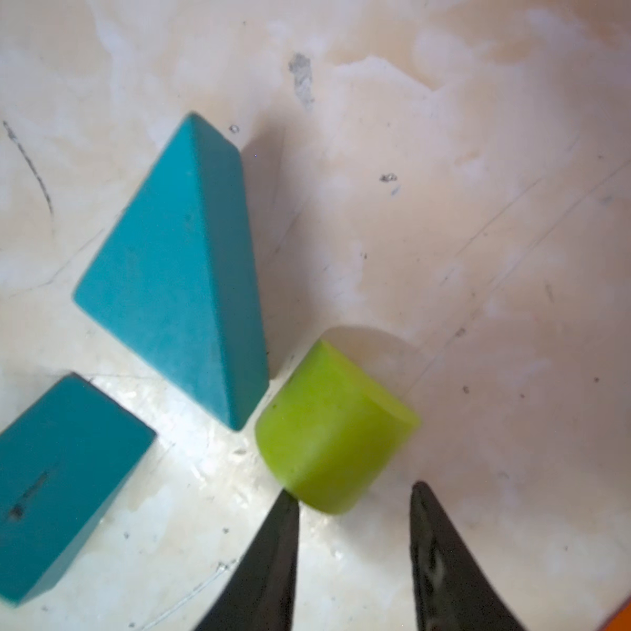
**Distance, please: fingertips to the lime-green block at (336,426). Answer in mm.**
roughly 29 mm

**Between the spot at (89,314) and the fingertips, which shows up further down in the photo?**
the fingertips

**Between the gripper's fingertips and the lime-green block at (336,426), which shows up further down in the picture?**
the gripper's fingertips

